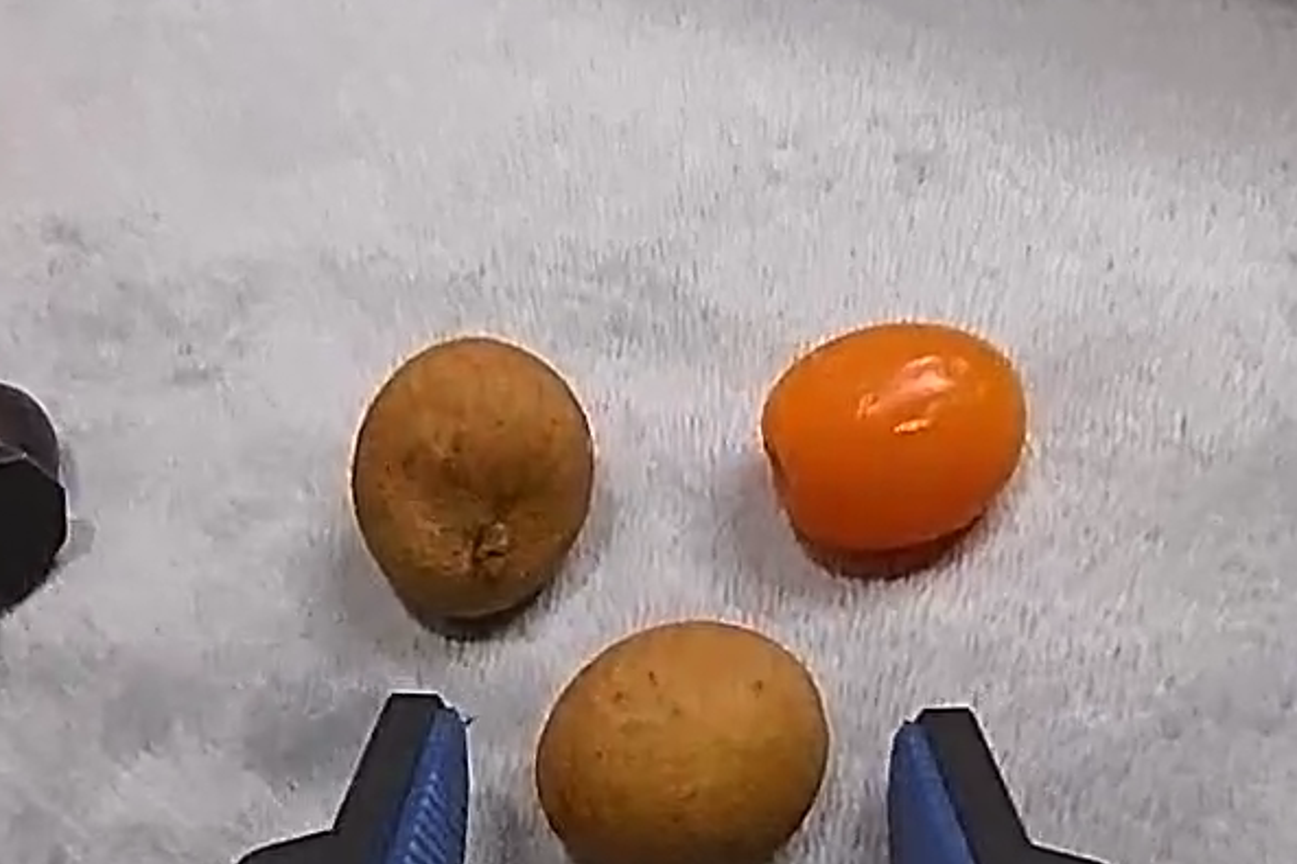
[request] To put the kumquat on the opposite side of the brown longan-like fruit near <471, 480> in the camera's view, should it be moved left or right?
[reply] left
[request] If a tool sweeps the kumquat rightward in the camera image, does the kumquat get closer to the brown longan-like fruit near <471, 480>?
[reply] no
